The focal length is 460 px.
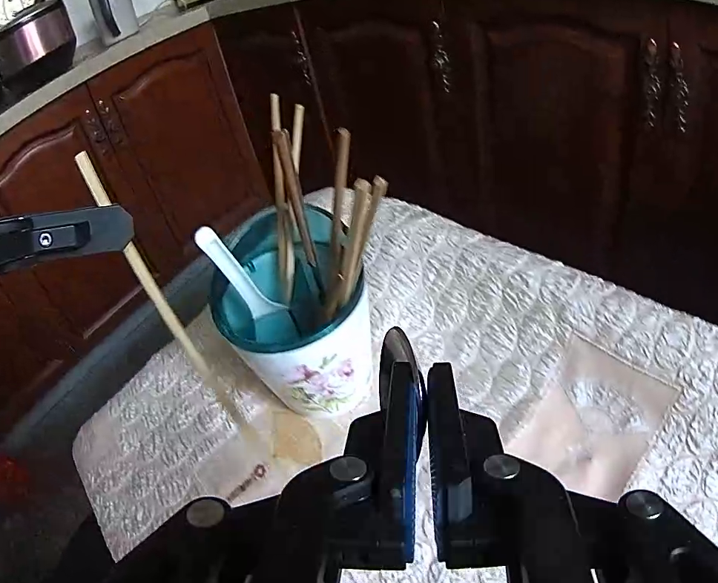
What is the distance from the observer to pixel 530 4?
0.598 meters

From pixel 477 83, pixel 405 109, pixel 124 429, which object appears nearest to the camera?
pixel 124 429

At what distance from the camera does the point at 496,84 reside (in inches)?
29.48

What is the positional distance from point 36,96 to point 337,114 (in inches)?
31.65

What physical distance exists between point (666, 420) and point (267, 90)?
1.240 m

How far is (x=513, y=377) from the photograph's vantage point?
0.359 metres

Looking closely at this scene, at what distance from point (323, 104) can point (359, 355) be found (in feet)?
2.974

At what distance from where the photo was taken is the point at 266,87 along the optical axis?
118.8 centimetres

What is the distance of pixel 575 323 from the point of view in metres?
0.342

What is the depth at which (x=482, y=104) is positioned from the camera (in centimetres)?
80.0

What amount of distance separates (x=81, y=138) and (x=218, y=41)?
0.500m

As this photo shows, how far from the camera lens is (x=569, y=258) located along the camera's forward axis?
900 millimetres

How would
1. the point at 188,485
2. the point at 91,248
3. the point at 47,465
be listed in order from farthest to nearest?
1. the point at 47,465
2. the point at 188,485
3. the point at 91,248

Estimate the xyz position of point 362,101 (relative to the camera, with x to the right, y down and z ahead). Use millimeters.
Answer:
(1, -439, 997)

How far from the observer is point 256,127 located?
4.474 feet

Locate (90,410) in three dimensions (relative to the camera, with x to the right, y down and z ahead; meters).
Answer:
(-0.826, 0.370, 1.196)

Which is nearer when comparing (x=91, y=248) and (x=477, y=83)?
(x=91, y=248)

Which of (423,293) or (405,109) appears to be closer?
(423,293)

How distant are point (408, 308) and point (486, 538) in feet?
1.208

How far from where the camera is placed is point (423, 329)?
423mm

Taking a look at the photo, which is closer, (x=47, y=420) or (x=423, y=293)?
(x=423, y=293)

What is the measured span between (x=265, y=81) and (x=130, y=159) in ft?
1.457

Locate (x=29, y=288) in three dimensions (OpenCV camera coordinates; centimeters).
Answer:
(-92.6, 0.7, 103.6)
